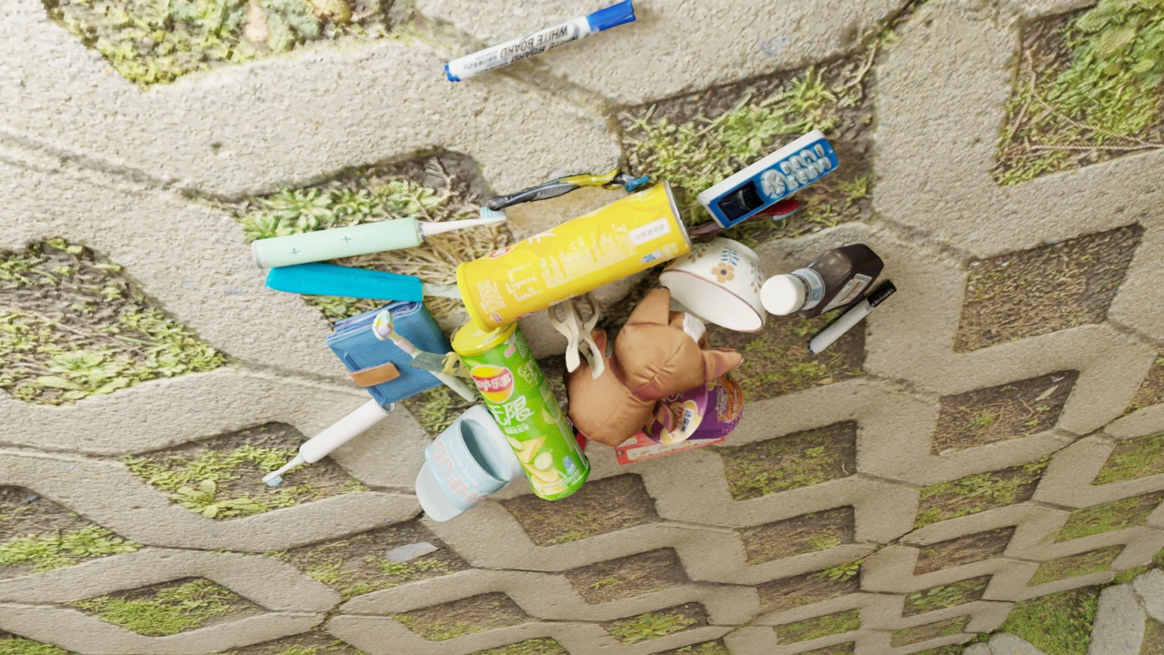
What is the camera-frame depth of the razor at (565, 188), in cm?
73.6
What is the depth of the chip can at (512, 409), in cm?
88.7
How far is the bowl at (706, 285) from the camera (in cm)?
82.9
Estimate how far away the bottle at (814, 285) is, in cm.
82.6
